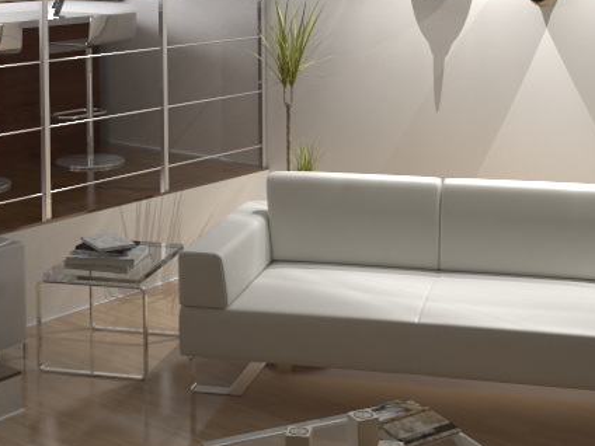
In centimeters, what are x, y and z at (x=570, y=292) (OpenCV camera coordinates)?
(101, 25, 473)

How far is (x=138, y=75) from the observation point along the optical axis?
733 centimetres

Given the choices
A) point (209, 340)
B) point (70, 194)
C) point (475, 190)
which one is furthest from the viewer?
point (70, 194)

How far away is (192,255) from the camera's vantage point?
462 cm

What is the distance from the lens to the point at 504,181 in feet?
16.4

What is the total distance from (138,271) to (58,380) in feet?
1.69

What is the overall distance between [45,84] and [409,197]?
173 cm

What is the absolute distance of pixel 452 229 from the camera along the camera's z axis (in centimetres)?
500

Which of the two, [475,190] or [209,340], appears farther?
[475,190]

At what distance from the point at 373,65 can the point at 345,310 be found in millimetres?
2000

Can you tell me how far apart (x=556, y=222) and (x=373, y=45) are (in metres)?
1.69

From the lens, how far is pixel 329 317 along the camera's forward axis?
4.55 m

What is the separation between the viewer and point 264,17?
6.62m

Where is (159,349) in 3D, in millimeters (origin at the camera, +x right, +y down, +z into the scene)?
(-580, 517, 5350)

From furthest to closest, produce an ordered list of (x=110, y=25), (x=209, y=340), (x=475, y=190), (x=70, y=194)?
1. (x=110, y=25)
2. (x=70, y=194)
3. (x=475, y=190)
4. (x=209, y=340)

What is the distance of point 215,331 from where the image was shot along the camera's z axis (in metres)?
4.66

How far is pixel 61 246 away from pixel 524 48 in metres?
2.32

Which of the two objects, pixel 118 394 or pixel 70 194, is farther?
pixel 70 194

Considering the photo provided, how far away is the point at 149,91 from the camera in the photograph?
7.29 meters

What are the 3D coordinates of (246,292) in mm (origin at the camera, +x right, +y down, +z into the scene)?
(-194, 253, 4786)

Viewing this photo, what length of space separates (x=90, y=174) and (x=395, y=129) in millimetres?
1660

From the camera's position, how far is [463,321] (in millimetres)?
4458
